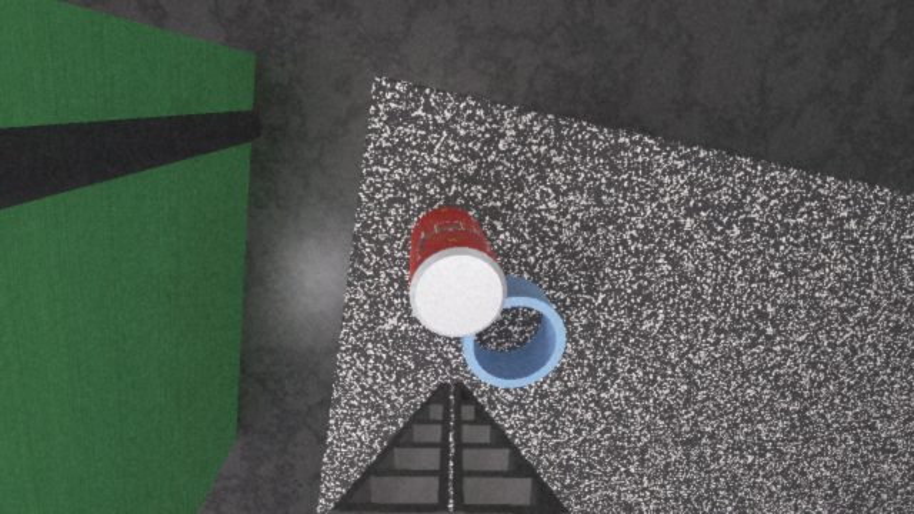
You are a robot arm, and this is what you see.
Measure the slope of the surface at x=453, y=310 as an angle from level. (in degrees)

0

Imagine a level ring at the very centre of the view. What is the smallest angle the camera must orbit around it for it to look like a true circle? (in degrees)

21

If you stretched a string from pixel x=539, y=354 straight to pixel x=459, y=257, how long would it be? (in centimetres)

18.6

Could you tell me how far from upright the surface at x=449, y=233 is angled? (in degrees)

0

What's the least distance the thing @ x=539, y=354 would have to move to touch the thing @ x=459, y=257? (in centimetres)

2.2

